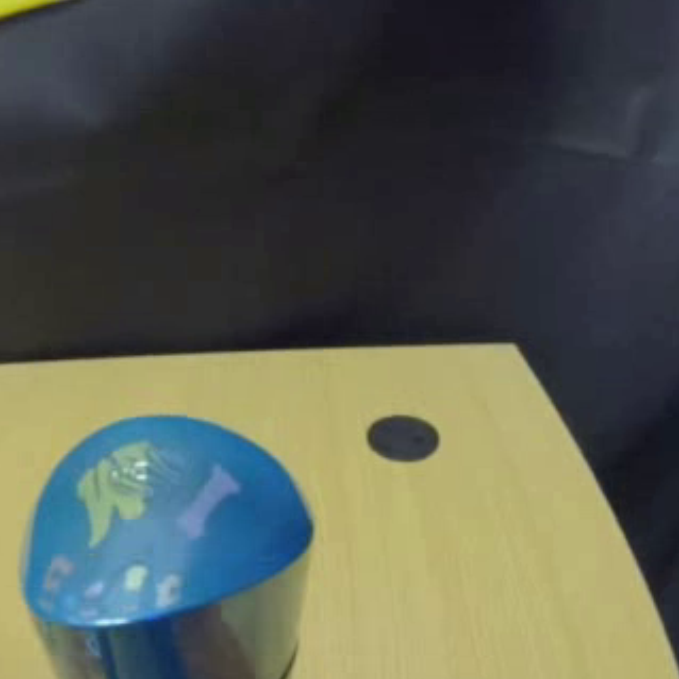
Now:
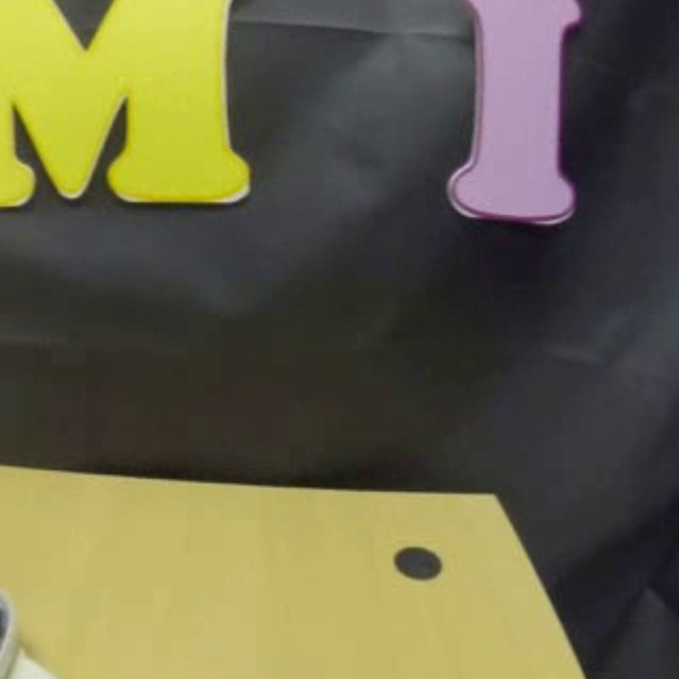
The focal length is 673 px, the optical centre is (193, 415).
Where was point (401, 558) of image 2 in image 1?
[377, 433]
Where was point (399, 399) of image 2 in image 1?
[358, 219]
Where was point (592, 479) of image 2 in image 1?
[643, 315]
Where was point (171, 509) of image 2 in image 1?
[85, 393]
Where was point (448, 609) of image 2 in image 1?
[443, 499]
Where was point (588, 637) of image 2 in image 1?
[651, 532]
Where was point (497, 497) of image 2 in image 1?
[517, 345]
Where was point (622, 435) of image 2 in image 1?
[673, 257]
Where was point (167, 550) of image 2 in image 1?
[66, 443]
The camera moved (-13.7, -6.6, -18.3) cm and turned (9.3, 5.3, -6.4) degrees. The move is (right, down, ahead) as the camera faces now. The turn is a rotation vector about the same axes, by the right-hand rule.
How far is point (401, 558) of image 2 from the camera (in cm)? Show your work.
Match in image 1: (377, 433)
Lens distortion: too large to triangulate
Depth by eye ≈ 70.5 cm
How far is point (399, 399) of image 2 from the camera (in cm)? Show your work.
Match in image 1: (358, 219)
Lens distortion: too large to triangulate
Depth by eye ≈ 77.6 cm
